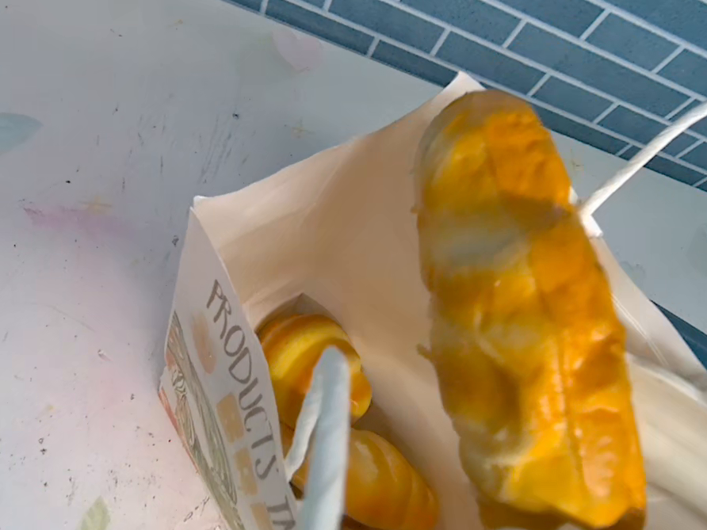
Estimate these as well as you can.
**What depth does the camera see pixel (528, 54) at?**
~59.5 centimeters.

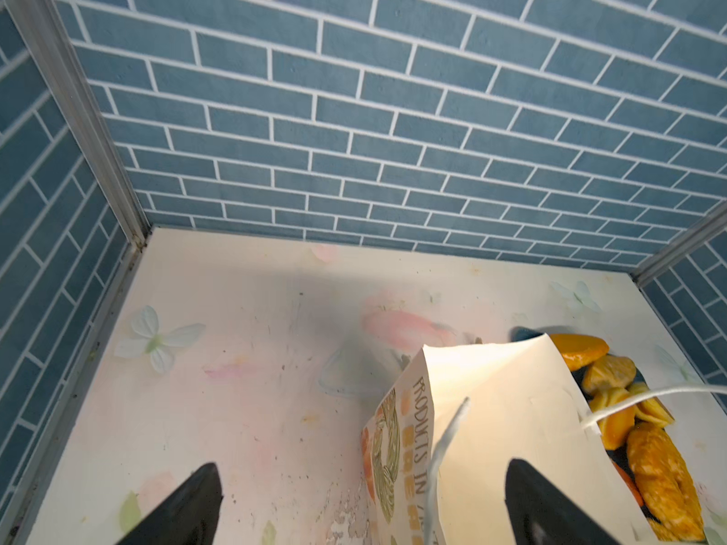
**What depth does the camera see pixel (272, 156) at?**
~52.5 centimeters.

